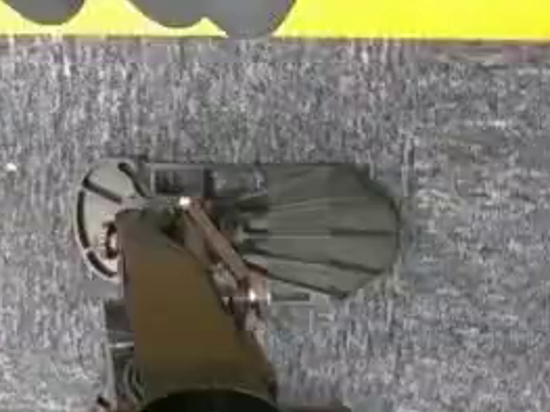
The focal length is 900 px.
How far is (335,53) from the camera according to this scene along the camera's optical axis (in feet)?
1.987

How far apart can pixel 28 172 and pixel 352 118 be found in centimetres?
25.4

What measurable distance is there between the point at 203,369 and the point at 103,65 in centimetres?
37.9

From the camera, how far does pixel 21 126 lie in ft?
2.238

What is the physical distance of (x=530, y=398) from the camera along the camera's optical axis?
0.626 meters

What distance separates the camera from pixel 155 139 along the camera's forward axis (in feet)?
2.142

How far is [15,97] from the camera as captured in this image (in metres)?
0.678

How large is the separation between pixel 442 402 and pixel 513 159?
170mm

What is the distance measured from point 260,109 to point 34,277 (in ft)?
0.771

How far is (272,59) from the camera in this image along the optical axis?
2.026ft

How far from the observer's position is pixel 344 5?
59.9cm

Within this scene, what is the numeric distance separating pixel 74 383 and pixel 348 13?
36.2 centimetres

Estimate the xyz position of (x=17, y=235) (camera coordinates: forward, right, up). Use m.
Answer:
(0.706, -0.209, -0.023)

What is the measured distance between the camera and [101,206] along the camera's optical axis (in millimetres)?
661

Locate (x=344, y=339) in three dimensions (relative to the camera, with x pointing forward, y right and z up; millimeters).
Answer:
(648, 44, -94)

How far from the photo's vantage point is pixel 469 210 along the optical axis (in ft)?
1.994

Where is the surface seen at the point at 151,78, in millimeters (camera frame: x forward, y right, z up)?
(643, -90, 91)

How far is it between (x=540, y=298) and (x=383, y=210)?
0.360ft
